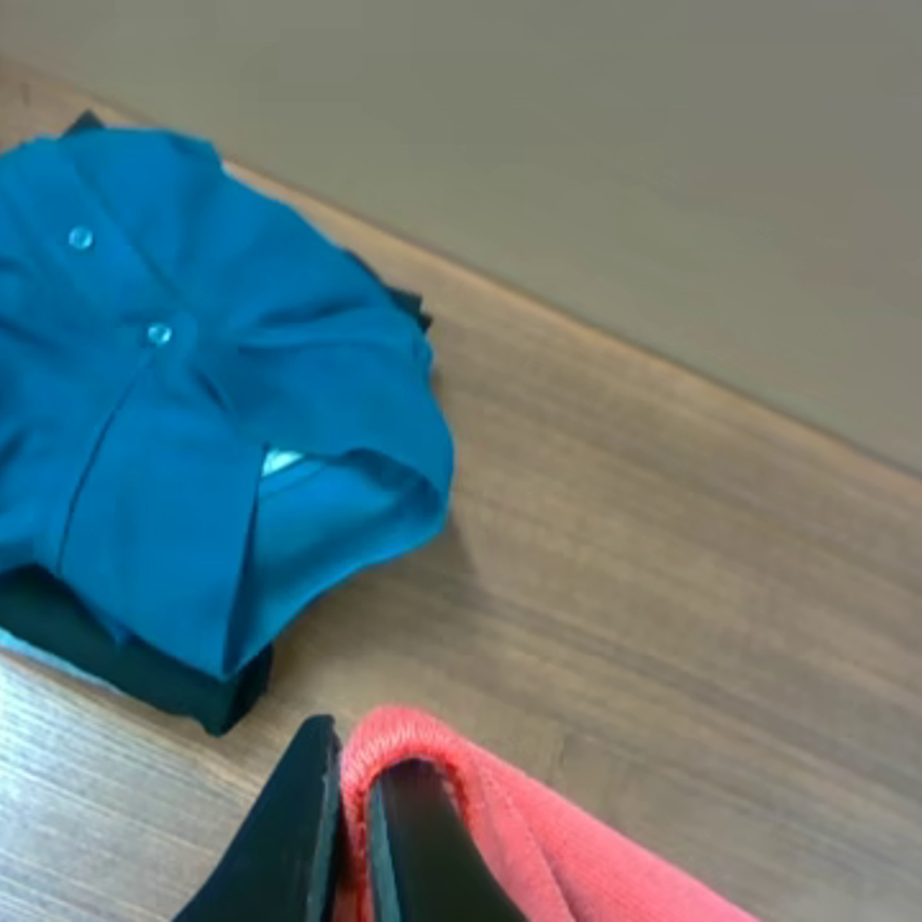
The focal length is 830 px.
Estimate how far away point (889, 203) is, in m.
0.440
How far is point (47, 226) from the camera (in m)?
0.390
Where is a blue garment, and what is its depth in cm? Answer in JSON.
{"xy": [113, 329], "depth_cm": 38.4}
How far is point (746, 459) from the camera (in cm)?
55.3
